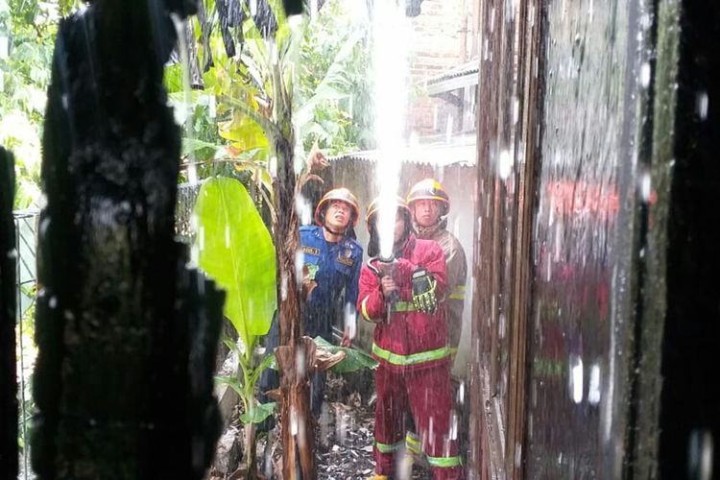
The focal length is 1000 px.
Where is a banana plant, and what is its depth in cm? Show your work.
Pixel: (243, 284)
Edge pixels: (226, 178), (252, 474)
Apparent span = sqrt((252 - 226)^2 + (474 - 178)^2) = 297 px
Actual span: about 146.8 cm
Depth = focal length * actual span / apparent span = 1000 * 146.8 / 297 = 494.3 cm
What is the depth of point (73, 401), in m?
2.812
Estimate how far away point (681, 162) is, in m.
2.607
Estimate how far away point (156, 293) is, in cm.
281.3
